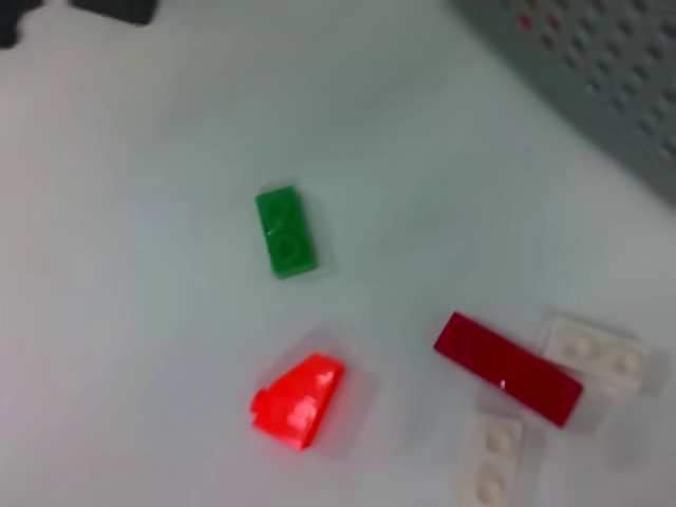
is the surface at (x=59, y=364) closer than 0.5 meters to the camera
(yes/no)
Yes
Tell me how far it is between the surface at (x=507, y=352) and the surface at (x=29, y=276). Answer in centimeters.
18.4 centimeters
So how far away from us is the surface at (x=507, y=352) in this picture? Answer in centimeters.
21.6 centimeters
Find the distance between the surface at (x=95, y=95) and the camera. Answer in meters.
0.266 meters
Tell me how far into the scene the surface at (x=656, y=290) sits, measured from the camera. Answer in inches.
8.8 inches
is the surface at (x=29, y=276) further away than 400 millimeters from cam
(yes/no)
No
